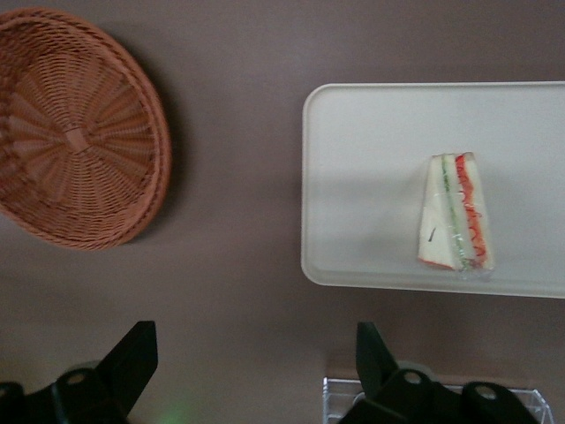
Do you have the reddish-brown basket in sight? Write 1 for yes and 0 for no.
1

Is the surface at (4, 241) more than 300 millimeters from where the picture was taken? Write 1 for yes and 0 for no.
1

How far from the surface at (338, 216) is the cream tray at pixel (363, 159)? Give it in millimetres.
82

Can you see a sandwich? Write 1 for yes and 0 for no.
1

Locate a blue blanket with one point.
blue blanket not visible

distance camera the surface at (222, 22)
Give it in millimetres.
407

